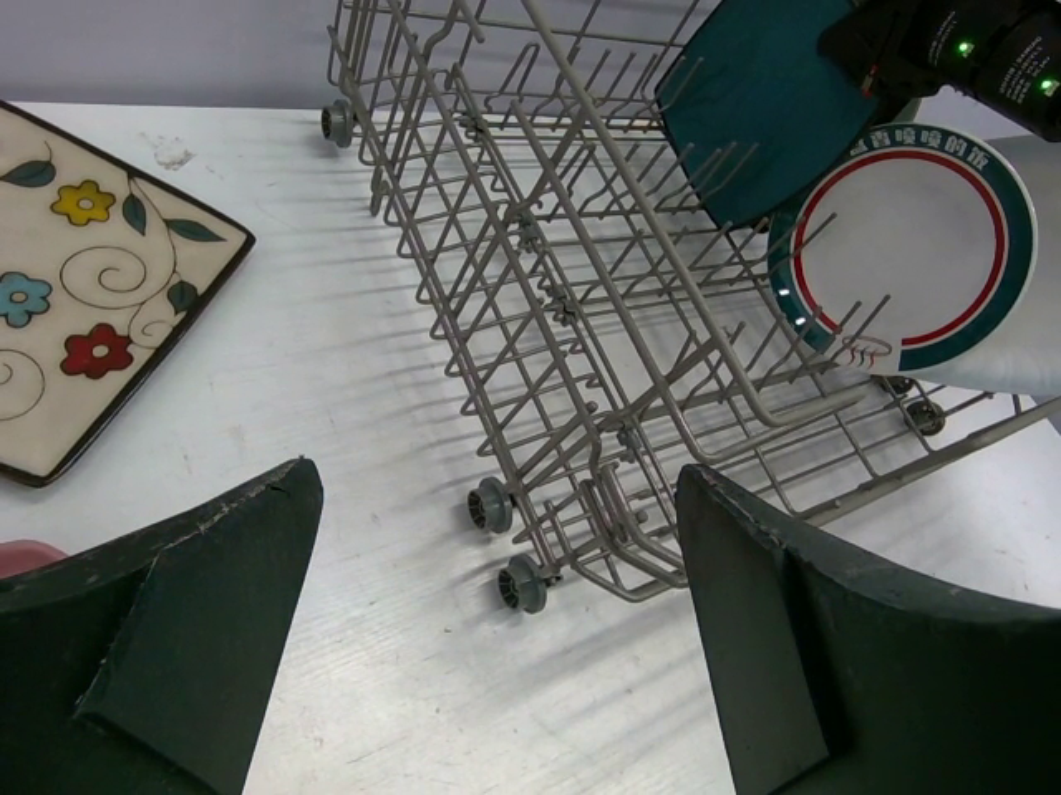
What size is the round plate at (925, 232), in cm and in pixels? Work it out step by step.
Real span ≈ 18.0 cm
Edges: (833, 170), (984, 340)
Span in the image = √((984 − 833)² + (340 − 170)²) = 227 px
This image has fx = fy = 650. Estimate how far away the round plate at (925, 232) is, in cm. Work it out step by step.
Distance = focal length × real span / span in the image = 650 × 18.0 / 227 = 51.5 cm
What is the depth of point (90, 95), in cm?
46.5
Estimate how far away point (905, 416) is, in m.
0.614
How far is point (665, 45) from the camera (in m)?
0.631
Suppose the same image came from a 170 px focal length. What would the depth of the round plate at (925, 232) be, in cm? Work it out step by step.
Distance = focal length × real span / span in the image = 170 × 18.0 / 227 = 13.5 cm
